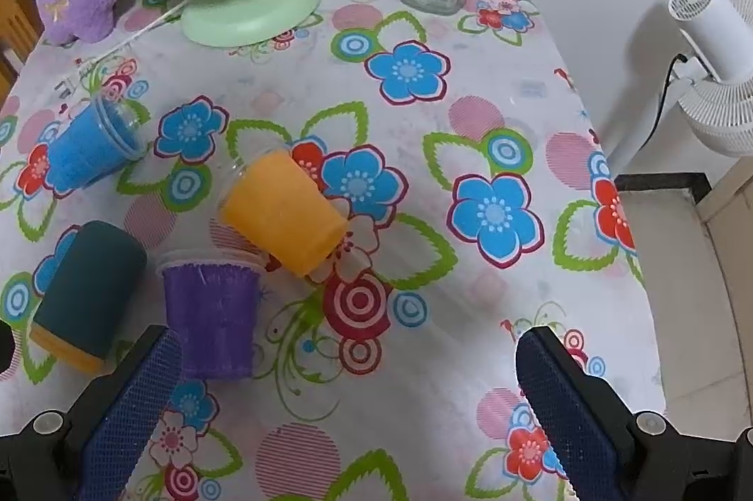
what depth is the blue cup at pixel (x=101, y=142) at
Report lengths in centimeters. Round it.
The depth is 33 centimeters.

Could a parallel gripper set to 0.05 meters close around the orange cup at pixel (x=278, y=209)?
No.

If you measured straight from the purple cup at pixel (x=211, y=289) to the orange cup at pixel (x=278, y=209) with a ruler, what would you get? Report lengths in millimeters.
~70 millimeters

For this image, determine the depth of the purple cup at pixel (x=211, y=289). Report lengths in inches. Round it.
Roughly 10 inches from the viewpoint.

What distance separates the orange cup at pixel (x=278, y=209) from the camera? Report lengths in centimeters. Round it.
Approximately 29 centimeters.

